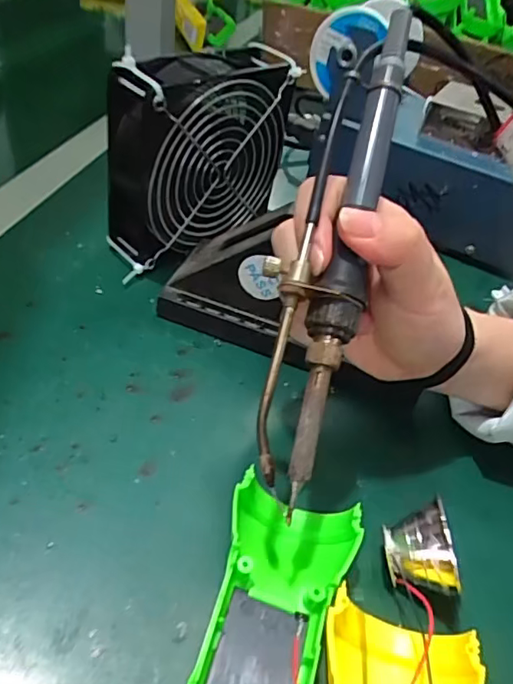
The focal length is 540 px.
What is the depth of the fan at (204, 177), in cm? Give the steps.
Edges: (126, 49), (126, 283)
True size ≈ 15.3 cm
Size in pixels = 283 - 49 = 234 px
Depth = focal length × true size / size in pixels = 540 × 15.3 / 234 = 35.3 cm
